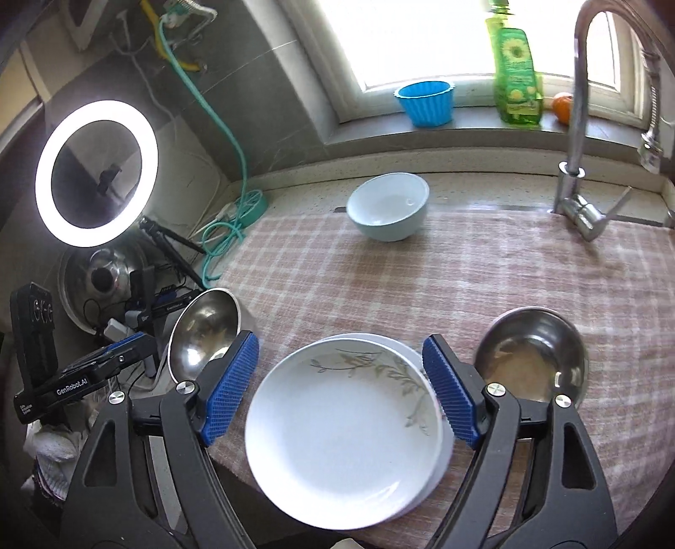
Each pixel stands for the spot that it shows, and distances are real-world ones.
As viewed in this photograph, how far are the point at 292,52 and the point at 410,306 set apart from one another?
0.514 meters

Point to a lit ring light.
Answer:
(97,173)

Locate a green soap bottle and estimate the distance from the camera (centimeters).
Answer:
(517, 80), 25.5 centimeters

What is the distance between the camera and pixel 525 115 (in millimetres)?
300

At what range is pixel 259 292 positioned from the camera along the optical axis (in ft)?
1.289

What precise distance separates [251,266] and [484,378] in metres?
0.392

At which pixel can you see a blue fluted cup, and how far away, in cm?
(426,103), 36.0 cm

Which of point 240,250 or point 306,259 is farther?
point 240,250

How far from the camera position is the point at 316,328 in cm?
31.6

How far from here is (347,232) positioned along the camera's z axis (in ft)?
1.302

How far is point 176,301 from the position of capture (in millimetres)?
427

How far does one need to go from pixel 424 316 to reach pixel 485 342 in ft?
0.302

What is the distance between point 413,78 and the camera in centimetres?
44.0

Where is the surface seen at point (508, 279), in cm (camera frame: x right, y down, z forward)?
(19.2, 1.4, 25.0)

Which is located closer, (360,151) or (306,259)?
(306,259)

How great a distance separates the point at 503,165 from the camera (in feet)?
1.236

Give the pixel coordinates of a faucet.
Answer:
(576, 126)

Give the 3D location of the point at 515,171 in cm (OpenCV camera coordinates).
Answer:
(32.3, -17.5, 37.2)

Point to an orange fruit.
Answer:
(563, 107)

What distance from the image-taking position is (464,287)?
26.8 cm

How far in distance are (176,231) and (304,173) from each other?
0.365 meters

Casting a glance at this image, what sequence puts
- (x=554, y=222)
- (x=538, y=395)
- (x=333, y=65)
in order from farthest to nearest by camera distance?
1. (x=333, y=65)
2. (x=554, y=222)
3. (x=538, y=395)
